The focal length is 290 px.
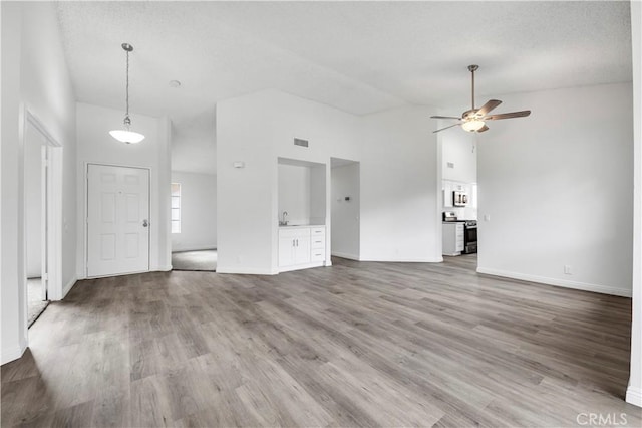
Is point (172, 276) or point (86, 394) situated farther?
point (172, 276)

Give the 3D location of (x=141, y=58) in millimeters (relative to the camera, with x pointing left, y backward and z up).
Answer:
(2478, -3982, 2145)

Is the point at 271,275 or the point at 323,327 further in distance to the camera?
the point at 271,275

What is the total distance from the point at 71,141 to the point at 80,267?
85.4 inches

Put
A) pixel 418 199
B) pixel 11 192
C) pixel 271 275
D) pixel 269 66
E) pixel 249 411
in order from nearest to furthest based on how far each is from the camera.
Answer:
pixel 249 411 < pixel 11 192 < pixel 269 66 < pixel 271 275 < pixel 418 199

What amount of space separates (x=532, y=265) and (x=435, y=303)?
2362 millimetres

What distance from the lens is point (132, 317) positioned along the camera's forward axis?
10.5 ft

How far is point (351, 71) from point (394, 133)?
241cm

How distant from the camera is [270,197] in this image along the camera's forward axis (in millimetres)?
5191

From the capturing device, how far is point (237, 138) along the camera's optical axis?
5.40m

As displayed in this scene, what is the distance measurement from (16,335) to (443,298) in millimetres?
4341

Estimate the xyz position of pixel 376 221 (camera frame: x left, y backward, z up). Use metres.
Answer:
(-1.30, -6.71, -0.18)

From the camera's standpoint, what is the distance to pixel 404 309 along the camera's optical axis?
340cm

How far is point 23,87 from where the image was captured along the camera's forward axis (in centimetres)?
244

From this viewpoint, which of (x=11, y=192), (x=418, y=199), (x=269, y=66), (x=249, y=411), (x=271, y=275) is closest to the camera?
(x=249, y=411)

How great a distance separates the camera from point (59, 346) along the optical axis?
98.8 inches

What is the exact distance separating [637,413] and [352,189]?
5764 mm

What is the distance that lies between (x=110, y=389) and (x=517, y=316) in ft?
12.3

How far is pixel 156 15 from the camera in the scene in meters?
3.16

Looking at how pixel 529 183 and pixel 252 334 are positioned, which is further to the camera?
pixel 529 183

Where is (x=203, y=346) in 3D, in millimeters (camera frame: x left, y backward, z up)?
(1021, -2492, -1143)

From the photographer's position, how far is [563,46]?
3506 millimetres

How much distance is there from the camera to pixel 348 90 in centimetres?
532
